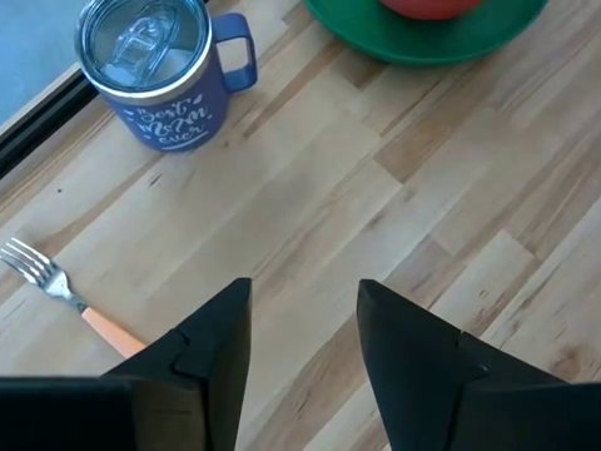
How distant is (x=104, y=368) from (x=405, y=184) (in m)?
0.31

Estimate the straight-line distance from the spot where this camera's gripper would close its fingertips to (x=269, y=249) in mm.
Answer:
255

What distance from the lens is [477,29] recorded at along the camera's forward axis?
40.7 centimetres

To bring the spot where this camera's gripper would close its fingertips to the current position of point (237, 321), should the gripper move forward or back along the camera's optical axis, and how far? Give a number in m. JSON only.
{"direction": "back", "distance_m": 0.031}

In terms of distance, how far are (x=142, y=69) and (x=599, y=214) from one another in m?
0.41

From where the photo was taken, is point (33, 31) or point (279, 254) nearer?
point (279, 254)

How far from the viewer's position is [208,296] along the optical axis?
1.155ft

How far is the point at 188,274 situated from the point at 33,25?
1563 millimetres

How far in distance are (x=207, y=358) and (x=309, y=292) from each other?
0.30 metres

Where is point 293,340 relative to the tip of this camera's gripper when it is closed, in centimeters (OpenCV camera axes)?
(-0.9, 7.8, 23.7)

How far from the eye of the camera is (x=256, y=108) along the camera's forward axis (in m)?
0.39

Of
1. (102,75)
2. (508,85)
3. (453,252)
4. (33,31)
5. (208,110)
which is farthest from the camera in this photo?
(33,31)

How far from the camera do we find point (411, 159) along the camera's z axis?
38.6 cm

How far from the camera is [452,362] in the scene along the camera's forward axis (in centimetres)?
6.5

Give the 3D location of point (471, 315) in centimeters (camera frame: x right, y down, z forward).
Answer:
(14.7, 7.7, 35.8)

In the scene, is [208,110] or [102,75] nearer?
[102,75]

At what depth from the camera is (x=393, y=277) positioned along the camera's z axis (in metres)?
0.36

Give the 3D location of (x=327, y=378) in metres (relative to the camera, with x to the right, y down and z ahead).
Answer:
(0.022, 0.129, 0.341)

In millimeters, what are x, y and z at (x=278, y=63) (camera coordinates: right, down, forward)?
(-22, -161, 402)

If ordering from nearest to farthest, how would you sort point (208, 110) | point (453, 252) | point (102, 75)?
1. point (102, 75)
2. point (208, 110)
3. point (453, 252)

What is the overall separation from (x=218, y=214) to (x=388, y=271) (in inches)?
6.32

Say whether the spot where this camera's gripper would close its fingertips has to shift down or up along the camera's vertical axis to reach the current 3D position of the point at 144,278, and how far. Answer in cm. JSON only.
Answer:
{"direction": "down", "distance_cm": 2.8}

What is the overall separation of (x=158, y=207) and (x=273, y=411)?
20.5cm

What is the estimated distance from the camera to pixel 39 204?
1.185ft

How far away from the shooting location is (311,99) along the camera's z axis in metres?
0.40

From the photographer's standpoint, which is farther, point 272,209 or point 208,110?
point 272,209

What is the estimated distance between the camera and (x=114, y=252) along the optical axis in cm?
35.6
